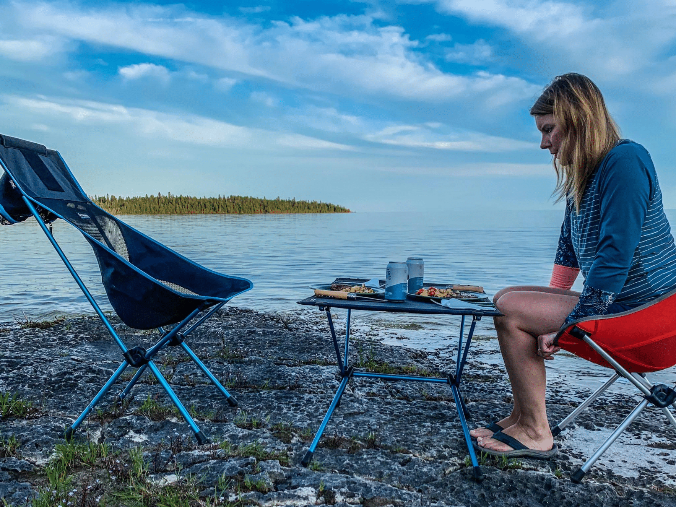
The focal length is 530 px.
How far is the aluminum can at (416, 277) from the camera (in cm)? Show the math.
Endpoints: (411, 257), (414, 293)
Real size ≈ 18.1 cm
Apparent size = √((414 − 411)² + (293 − 257)²) = 36 px
Distance = focal length × real size / apparent size = 530 × 18.1 / 36 = 266.5 cm
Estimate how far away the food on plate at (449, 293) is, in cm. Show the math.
Endpoints: (412, 294), (477, 295)
Real size ≈ 30.9 cm
Apparent size = √((477 − 412)² + (295 − 294)²) = 65 px
Distance = focal length × real size / apparent size = 530 × 30.9 / 65 = 252.0 cm
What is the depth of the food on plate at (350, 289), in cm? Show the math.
Endpoints: (330, 287), (373, 289)
Real size ≈ 20.7 cm
Apparent size = √((373 − 330)² + (289 − 287)²) = 43 px
Distance = focal length × real size / apparent size = 530 × 20.7 / 43 = 255.1 cm
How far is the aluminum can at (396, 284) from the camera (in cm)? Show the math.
Endpoints: (397, 262), (395, 301)
Real size ≈ 18.1 cm
Apparent size = √((397 − 395)² + (301 − 262)²) = 39 px
Distance = focal length × real size / apparent size = 530 × 18.1 / 39 = 246.0 cm
